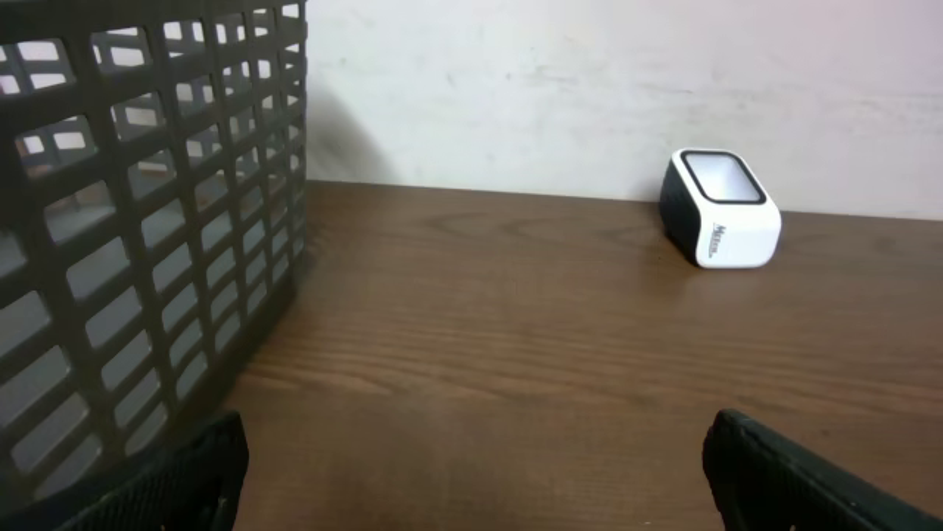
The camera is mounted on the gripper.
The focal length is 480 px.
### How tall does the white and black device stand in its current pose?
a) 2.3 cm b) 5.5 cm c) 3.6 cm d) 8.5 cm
d)

